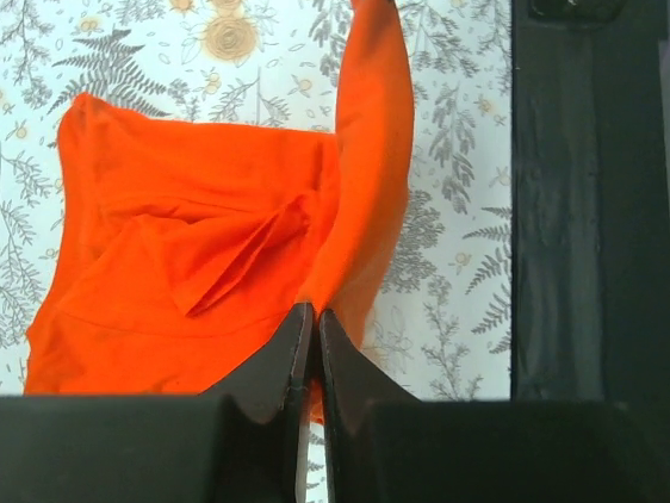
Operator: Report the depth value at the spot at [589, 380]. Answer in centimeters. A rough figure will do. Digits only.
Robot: 35
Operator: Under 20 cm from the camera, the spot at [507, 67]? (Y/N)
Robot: N.
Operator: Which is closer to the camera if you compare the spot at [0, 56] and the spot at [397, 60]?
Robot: spot at [397, 60]
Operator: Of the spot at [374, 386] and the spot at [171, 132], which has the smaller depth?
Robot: spot at [374, 386]
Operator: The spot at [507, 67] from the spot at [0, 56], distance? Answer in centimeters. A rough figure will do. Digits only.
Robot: 43
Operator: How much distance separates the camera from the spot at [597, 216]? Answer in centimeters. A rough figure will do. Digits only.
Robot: 37
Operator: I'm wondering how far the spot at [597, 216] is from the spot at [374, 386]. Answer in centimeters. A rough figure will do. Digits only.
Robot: 35
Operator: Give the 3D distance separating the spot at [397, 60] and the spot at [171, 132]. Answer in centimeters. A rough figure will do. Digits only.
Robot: 22
